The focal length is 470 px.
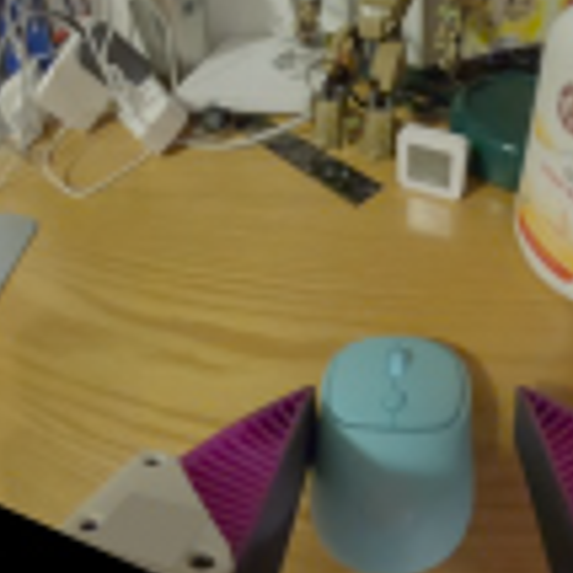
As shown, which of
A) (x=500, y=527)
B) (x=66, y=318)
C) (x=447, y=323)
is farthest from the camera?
(x=66, y=318)

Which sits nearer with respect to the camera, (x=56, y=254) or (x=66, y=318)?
(x=66, y=318)

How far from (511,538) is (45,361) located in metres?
0.263

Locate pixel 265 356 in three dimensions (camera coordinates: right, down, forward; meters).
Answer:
(-0.012, 0.035, 0.237)

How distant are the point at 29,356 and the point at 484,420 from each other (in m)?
0.264

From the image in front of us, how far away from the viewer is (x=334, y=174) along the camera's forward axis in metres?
0.316

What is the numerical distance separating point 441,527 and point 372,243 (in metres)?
0.174

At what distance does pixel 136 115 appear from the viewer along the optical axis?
0.360 metres

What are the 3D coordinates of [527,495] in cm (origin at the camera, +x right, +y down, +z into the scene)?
(9.3, 9.3, 16.5)

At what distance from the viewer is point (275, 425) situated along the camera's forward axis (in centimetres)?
14.1

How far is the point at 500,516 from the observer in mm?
163

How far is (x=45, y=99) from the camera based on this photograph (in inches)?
15.09

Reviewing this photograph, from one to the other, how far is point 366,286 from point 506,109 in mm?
163

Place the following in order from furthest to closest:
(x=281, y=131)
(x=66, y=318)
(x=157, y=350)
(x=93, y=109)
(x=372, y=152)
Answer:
(x=93, y=109) > (x=281, y=131) > (x=372, y=152) > (x=66, y=318) > (x=157, y=350)

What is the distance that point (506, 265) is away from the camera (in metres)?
0.242

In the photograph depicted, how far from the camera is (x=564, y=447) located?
0.107m

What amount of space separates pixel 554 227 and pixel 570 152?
0.044 m

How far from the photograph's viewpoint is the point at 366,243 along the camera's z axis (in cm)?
27.2

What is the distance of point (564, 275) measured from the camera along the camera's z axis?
0.205 meters

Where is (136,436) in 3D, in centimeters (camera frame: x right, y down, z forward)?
(-7.9, 7.6, 22.0)

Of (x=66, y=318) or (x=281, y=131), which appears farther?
(x=281, y=131)

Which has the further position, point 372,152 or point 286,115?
point 286,115

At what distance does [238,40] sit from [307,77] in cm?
13.1
